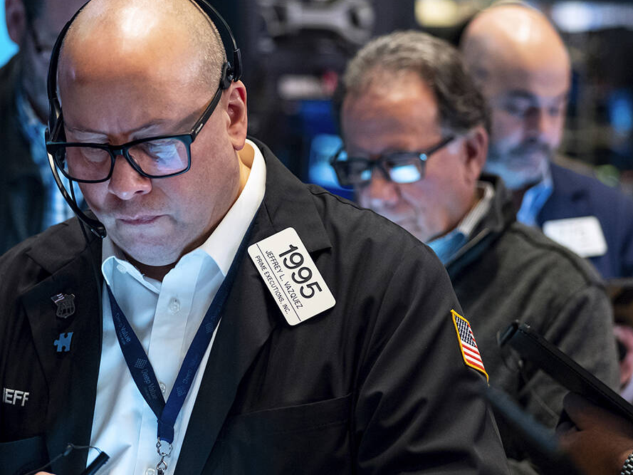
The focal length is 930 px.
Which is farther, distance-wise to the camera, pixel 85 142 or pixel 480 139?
pixel 480 139

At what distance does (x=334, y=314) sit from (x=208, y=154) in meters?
0.34

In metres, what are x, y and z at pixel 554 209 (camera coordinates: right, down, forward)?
(0.78, -0.09, 3.05)

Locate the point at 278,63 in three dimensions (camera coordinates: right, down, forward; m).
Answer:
(-0.23, -1.04, 5.59)

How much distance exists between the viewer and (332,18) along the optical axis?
5.43 meters

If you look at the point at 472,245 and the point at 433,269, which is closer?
the point at 433,269

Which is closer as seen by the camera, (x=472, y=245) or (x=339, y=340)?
(x=339, y=340)

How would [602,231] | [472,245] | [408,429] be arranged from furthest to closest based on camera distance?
[602,231] → [472,245] → [408,429]

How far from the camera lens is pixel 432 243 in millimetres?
2330

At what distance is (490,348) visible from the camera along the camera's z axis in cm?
211

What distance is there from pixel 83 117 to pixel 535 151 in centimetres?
183

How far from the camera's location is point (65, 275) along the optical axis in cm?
173

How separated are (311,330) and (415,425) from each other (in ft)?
0.80

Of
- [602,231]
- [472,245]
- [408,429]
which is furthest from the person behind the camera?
[602,231]

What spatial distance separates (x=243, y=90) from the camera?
1676 millimetres

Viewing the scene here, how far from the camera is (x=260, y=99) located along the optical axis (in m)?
4.79

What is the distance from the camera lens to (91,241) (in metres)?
1.77

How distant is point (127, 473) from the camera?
157 cm

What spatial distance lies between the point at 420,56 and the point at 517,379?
852mm

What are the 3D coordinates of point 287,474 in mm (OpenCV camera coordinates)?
(-47, 386, 1513)

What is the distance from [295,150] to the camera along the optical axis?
534 cm

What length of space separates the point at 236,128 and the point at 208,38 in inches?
6.4

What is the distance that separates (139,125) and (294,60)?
4.24m
